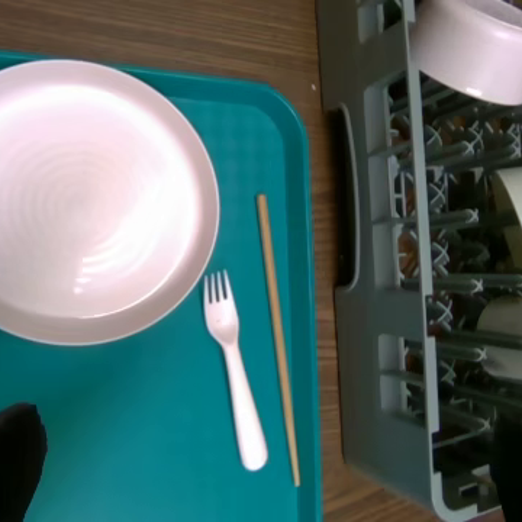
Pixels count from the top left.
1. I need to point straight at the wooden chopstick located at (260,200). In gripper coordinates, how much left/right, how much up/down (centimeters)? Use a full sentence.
Aligning the claw with the wooden chopstick located at (260,200) in the gripper's own frame takes 0.7 centimeters left and 4.9 centimeters down.
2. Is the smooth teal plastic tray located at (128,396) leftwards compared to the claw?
Yes.
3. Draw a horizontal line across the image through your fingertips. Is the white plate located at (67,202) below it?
No.
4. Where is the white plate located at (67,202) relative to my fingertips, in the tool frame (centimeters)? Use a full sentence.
The fingertips will meet the white plate located at (67,202) after a gripper-frame move of 13.7 centimeters left, 3.1 centimeters down and 23.3 centimeters forward.
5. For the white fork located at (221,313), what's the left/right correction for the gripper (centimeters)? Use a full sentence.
For the fingers to line up with the white fork located at (221,313), the hand should shift 3.7 centimeters left.
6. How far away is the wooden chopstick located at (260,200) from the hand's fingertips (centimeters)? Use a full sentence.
Measured from the fingertips, the wooden chopstick located at (260,200) is 29.2 centimeters away.
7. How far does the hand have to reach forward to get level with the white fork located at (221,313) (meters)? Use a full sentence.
Counting only the direction the gripper points, the white fork located at (221,313) is ahead of the jaw tips by 0.234 meters.
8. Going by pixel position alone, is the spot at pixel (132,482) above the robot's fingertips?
No.
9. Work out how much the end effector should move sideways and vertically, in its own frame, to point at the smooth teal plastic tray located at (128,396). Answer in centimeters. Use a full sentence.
To line the gripper up with the smooth teal plastic tray located at (128,396) in its own frame, it should move 10.1 centimeters left and 16.2 centimeters down.
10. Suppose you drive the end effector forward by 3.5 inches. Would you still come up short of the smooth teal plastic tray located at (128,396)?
Yes.
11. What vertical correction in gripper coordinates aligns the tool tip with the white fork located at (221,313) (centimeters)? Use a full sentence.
The TCP, moving up or down in the gripper frame to center on the white fork located at (221,313), needs to go 12.1 centimeters down.
